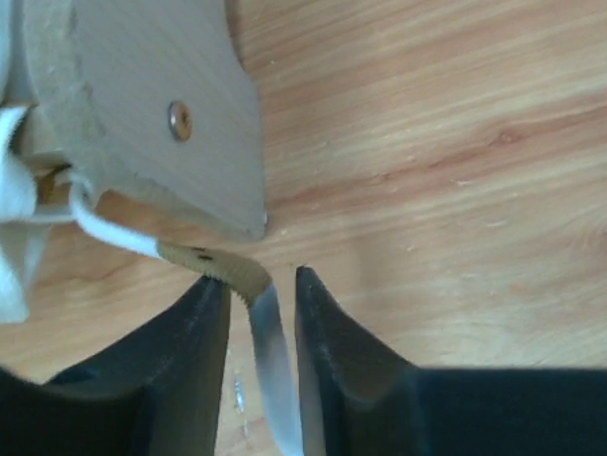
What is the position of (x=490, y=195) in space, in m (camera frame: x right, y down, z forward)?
(0.080, -0.014, 0.227)

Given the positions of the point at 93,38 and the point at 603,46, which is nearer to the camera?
the point at 93,38

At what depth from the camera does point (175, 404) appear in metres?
0.078

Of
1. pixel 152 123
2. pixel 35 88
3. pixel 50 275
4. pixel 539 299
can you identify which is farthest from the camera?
pixel 50 275

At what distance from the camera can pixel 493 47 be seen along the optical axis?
0.779ft

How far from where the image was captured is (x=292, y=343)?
0.770ft

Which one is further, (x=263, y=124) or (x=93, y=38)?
(x=263, y=124)

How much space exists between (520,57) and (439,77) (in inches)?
1.41

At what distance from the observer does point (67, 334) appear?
257mm

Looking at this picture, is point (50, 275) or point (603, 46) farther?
point (50, 275)

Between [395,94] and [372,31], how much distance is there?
0.035m

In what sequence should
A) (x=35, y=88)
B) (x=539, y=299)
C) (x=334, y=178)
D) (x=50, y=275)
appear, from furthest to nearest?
(x=50, y=275) > (x=334, y=178) > (x=539, y=299) > (x=35, y=88)

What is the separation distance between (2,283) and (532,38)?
232mm

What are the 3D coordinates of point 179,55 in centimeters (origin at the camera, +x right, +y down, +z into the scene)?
(-3.9, -5.5, 16.3)

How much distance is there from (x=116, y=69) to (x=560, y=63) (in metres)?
0.194

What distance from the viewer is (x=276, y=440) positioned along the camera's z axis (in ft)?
0.688

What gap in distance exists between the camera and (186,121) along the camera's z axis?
161 mm

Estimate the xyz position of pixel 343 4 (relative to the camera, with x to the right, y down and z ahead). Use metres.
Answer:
(0.020, -0.111, 0.256)

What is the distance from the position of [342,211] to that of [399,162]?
34 millimetres

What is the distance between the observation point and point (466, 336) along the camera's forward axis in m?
0.220

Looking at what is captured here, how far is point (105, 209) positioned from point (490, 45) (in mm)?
202

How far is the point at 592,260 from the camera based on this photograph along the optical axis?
215 millimetres

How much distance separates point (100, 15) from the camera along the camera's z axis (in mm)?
117
